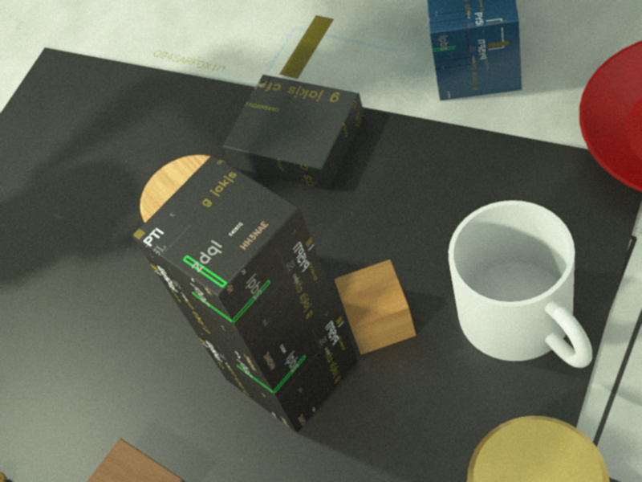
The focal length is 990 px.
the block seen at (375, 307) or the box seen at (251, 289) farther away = block
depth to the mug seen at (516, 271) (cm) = 71.7
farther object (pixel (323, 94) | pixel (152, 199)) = pixel (323, 94)
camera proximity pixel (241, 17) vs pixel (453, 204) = pixel (453, 204)
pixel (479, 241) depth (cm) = 68.8
